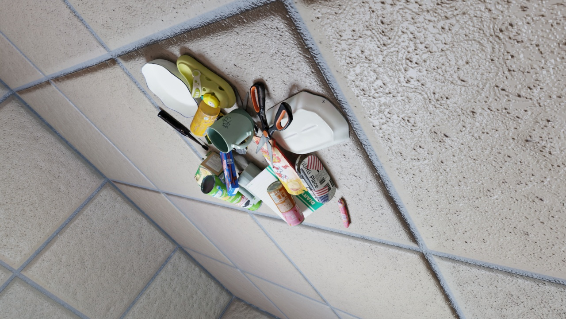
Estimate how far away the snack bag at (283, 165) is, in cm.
113.3
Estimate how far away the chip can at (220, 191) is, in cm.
141.7
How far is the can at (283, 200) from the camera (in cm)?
123.8
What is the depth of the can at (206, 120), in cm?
116.0
